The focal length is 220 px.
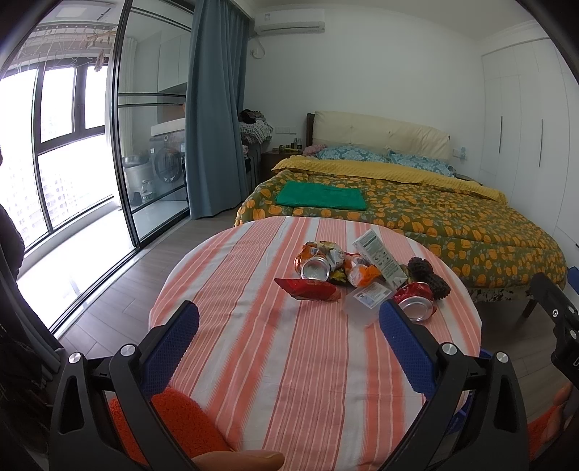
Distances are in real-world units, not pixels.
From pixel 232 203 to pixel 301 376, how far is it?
1992 millimetres

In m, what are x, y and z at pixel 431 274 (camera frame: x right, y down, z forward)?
(0.287, 0.064, 0.376)

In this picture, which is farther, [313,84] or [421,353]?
[313,84]

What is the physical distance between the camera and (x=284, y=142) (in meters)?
2.50

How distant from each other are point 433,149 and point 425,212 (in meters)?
1.84

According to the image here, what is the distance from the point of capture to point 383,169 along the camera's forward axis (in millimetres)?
1323

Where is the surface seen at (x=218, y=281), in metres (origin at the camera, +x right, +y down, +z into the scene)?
(-0.140, 0.076, 0.419)

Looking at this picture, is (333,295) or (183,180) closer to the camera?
(333,295)

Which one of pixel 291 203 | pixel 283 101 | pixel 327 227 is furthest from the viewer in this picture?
pixel 283 101

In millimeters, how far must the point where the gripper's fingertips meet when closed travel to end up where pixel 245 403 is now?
182

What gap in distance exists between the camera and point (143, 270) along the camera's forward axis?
120.8cm

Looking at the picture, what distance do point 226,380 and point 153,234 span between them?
166.1cm

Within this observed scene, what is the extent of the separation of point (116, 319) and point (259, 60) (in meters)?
2.94

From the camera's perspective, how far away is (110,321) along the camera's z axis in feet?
2.67

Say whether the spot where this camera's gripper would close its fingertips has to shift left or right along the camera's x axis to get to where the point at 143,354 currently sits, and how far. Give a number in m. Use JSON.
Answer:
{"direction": "left", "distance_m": 0.056}

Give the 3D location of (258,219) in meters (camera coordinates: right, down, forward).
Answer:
(-0.102, -0.080, 0.746)

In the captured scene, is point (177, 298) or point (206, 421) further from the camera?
point (177, 298)

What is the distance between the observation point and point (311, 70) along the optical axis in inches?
78.65

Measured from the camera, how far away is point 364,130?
6.766ft

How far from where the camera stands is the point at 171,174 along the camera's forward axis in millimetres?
2164

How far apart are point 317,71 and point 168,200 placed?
2.18 m

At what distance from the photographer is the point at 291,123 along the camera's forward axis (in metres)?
2.36

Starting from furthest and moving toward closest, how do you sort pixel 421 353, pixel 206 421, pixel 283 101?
pixel 283 101
pixel 206 421
pixel 421 353

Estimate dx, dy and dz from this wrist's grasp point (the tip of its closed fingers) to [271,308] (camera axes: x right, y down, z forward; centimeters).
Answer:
(-2.9, 7.5, 23.0)

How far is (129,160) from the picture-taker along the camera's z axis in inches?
81.89

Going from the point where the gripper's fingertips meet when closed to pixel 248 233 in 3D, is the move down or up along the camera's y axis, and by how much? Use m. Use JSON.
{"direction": "up", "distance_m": 0.062}
